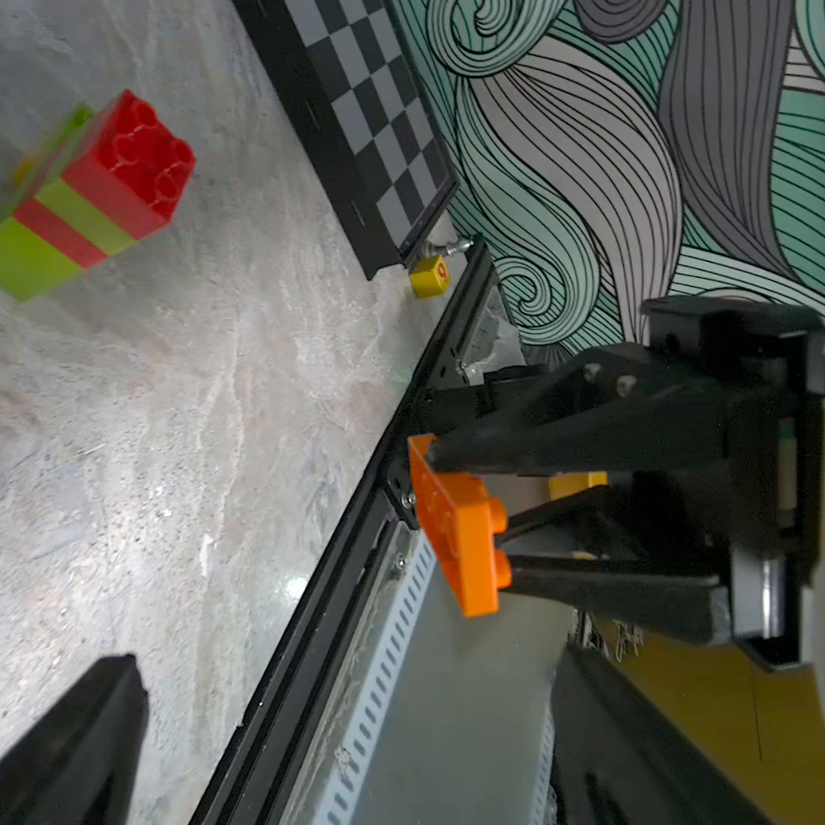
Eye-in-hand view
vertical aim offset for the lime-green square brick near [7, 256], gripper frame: up: 0.027 m
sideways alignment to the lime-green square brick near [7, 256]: left: 0.140 m
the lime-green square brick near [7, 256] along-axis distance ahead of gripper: 0.156 m
